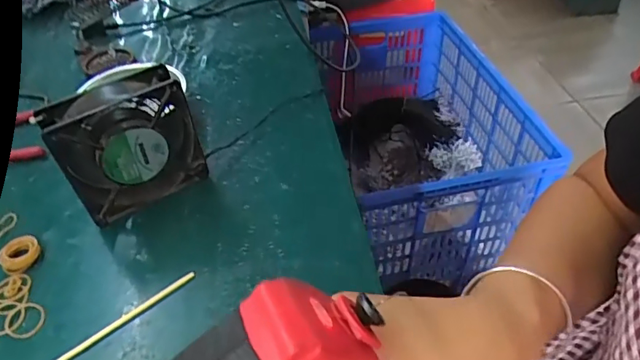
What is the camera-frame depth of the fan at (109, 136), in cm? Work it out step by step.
Edges: (43, 141), (181, 75)
Actual size parallel to the image plane ≈ 14.4 cm
Size in the image = √((181 − 43)² + (141 − 75)²) = 153 px
Focal length ≈ 490 px
Depth = focal length × actual size / size in the image = 490 × 14.4 / 153 = 46.1 cm
